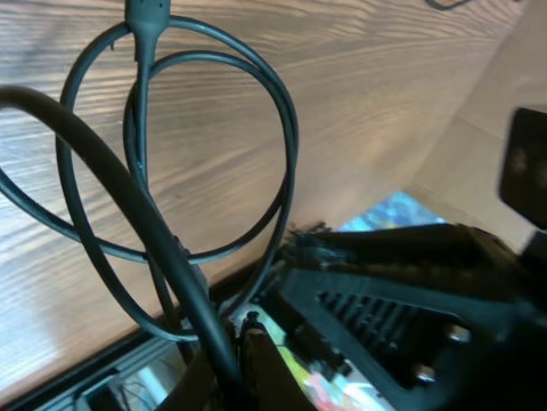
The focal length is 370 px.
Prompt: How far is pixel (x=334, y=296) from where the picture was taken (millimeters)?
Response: 149

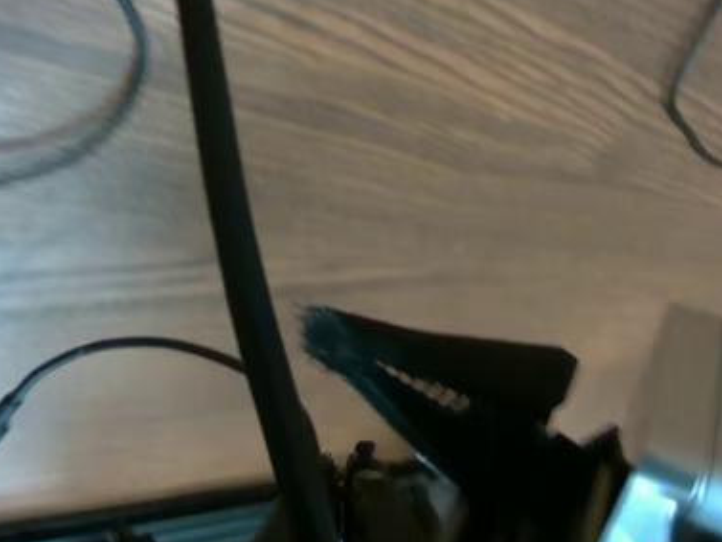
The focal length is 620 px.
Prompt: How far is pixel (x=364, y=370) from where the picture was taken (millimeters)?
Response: 196

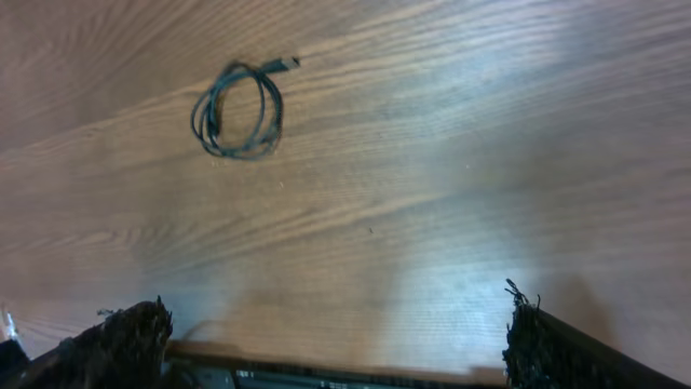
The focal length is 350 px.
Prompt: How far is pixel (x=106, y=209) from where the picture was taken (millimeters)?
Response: 532

